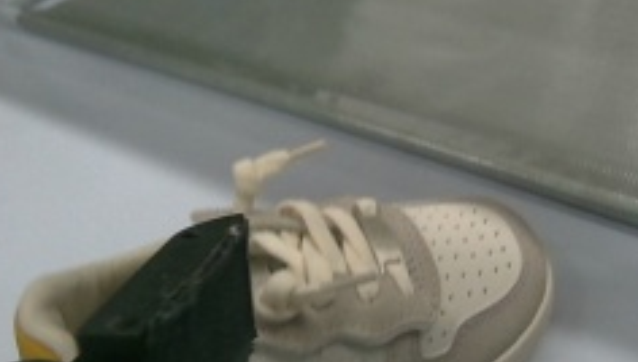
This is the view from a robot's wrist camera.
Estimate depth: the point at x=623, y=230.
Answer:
0.227 m
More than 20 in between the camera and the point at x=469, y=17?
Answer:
No
